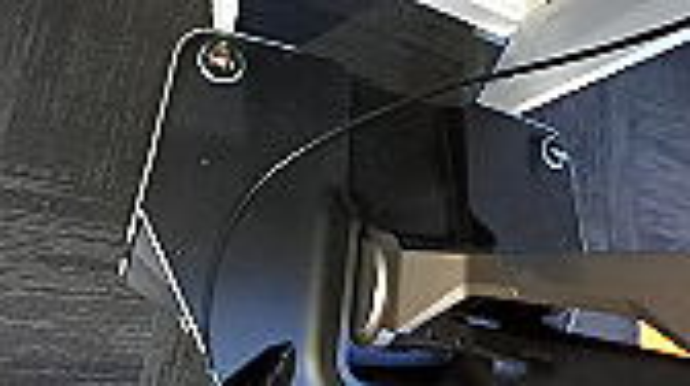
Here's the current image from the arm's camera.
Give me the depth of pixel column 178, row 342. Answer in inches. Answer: Roughly 25.0 inches.
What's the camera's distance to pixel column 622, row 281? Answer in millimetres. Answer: Looks like 184 millimetres.
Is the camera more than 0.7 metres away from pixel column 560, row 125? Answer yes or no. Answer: yes
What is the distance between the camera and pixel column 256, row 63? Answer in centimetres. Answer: 46.3 centimetres from the camera.
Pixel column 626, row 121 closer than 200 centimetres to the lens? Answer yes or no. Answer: yes
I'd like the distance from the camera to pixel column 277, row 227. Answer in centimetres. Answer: 41.7 centimetres.
